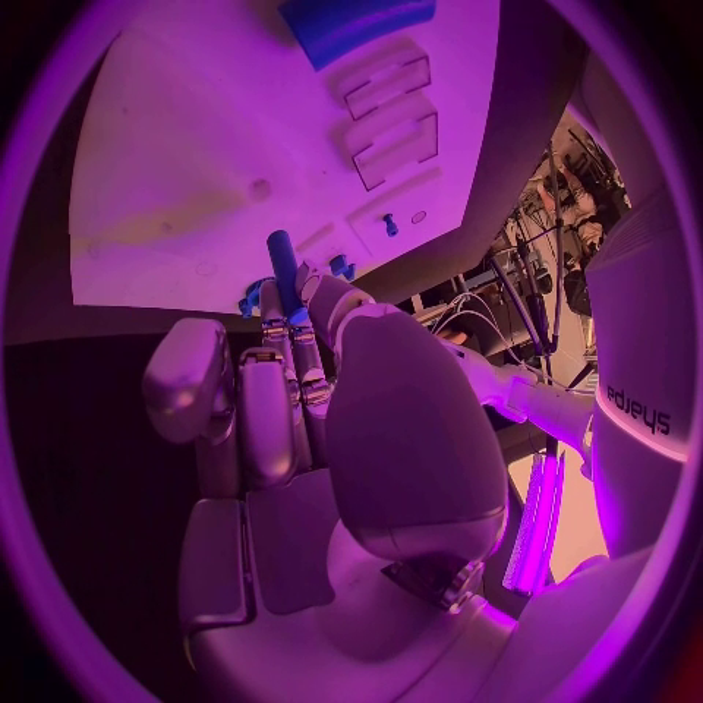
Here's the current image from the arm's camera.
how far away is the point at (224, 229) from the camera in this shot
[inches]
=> Roughly 6 in
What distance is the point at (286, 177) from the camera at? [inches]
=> Roughly 5 in
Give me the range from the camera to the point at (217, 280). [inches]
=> Roughly 8 in
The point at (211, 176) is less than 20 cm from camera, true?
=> Yes
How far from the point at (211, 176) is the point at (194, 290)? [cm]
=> Roughly 15 cm
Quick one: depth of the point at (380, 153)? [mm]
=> Roughly 117 mm
